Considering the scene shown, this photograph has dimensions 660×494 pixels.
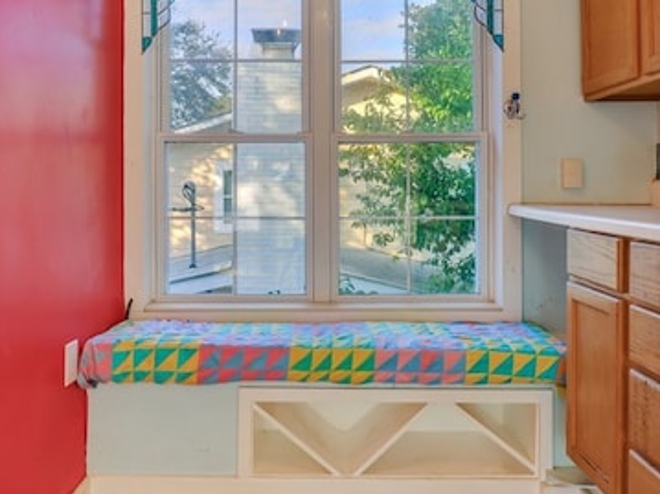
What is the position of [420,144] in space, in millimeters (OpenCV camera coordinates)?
(387, -452, 2289)

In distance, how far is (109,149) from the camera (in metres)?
1.99

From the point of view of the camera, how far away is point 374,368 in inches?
72.6

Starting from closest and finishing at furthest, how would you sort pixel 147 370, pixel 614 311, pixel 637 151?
pixel 614 311, pixel 147 370, pixel 637 151

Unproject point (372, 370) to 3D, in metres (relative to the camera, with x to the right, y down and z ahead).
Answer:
(0.14, 0.41, 1.84)

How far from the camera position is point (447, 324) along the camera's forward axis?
2.18 m

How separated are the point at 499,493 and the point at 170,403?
1179mm

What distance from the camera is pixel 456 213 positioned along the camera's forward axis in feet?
7.61

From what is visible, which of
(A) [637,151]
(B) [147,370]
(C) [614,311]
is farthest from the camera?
(A) [637,151]

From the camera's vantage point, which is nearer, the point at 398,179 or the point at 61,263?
the point at 61,263

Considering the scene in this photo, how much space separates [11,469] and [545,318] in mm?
1919

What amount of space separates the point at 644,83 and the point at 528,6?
1.92ft

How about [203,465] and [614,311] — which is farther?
[203,465]

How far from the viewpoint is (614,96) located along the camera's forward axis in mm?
2055

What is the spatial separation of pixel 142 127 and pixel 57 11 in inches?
24.3

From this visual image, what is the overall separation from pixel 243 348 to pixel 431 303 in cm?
86

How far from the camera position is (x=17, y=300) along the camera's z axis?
140 centimetres

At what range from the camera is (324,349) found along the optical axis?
6.04 feet

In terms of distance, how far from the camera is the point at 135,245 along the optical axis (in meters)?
2.15

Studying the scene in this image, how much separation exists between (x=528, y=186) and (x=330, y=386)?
1141 mm

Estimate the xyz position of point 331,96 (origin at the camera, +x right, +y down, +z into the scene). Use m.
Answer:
(0.00, -0.65, 2.23)

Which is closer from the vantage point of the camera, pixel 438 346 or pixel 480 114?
pixel 438 346

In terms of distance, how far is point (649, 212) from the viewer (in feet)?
5.88
